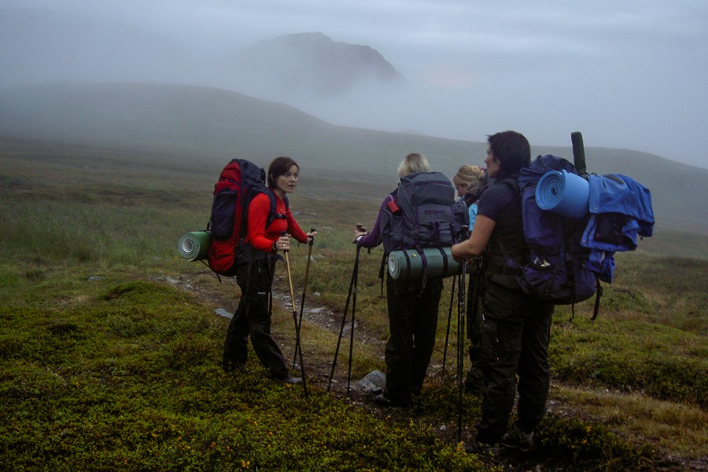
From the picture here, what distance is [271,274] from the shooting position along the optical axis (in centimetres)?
657

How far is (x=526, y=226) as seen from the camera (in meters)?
4.69

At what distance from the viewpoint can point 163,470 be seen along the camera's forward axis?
4293 mm

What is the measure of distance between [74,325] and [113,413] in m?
3.70

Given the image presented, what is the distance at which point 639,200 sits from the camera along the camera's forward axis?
4520 millimetres

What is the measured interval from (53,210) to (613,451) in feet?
93.9

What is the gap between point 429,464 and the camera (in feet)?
14.6

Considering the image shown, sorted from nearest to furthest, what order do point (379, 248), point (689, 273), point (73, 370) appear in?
point (73, 370) → point (689, 273) → point (379, 248)

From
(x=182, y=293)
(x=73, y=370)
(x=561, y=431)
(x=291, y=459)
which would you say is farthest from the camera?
(x=182, y=293)

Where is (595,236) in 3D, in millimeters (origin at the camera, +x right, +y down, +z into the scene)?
(2103, 3, 4484)

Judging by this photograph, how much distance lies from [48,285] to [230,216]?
928 cm

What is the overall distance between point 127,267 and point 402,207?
1380 cm

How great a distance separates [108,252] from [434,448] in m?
17.4

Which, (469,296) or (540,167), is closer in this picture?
(540,167)

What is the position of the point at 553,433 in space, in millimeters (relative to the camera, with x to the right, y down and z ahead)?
(2086, 2061, 5395)

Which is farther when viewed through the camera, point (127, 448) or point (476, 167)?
point (476, 167)

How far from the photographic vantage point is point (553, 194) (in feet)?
14.7

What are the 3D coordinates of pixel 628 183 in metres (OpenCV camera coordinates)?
(2.43, -0.46, 4.56)

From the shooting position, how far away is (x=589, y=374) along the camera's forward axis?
8.19 metres

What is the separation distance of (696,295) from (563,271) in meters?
16.5

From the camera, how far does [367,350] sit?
32.6ft

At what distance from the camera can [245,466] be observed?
14.3 ft

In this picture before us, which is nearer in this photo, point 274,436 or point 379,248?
point 274,436
